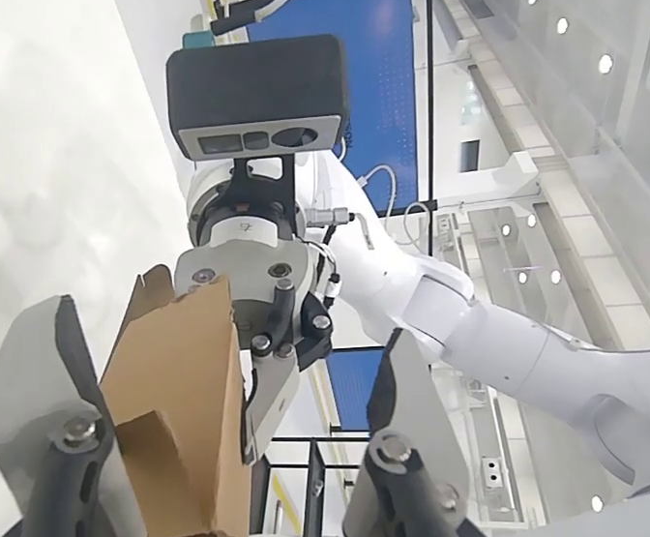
What's the as-the-crow-flies distance from the surface at column 29, row 24 to the surface at column 418, row 239? Tell me briefly. Around 361.8 cm.
What's the as-the-crow-flies distance from the surface at column 614, row 511 to the surface at column 495, row 347? Tell me briefly. Around 18.0 cm.
What's the as-the-crow-flies distance from the surface at column 168, row 0 to the surface at column 347, row 17? Tell me briefly. Around 109.4 cm.
Tell me: the surface at column 29, row 24 or the surface at column 347, row 17, which is nearer the camera? Tell me briefly. The surface at column 29, row 24 is closest.
If you measured from the camera, how much farther would the surface at column 168, row 0 be than the surface at column 614, row 511? Tell me briefly. Around 176.8 cm, I think.
